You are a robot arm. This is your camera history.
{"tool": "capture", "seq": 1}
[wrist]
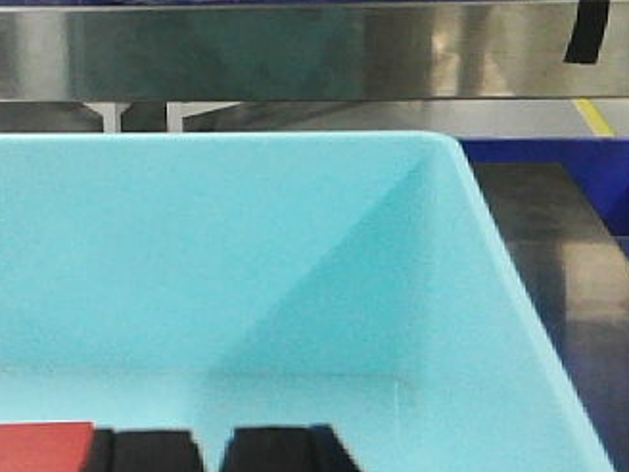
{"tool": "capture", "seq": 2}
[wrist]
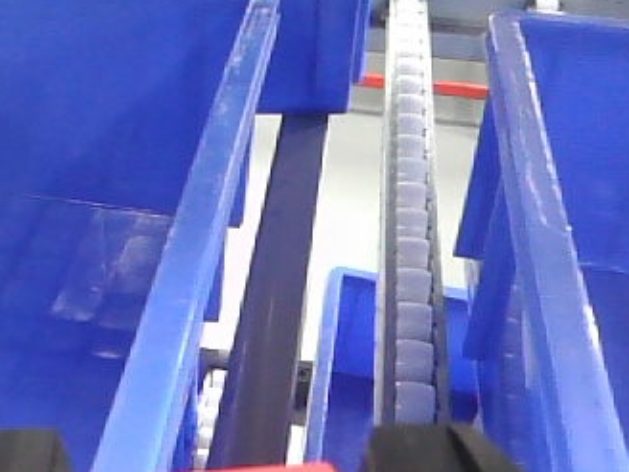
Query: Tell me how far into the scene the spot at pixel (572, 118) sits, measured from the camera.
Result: About 59.9 cm.
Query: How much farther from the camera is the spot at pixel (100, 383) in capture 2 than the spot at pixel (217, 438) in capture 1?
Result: 17.4 cm.
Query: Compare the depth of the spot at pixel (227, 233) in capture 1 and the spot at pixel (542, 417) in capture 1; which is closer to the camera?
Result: The spot at pixel (542, 417) in capture 1.
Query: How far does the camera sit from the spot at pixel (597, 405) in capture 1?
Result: About 36.2 cm.
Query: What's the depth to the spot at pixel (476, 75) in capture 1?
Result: About 56.7 cm.
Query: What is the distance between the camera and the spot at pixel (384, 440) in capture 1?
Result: About 34.2 cm.
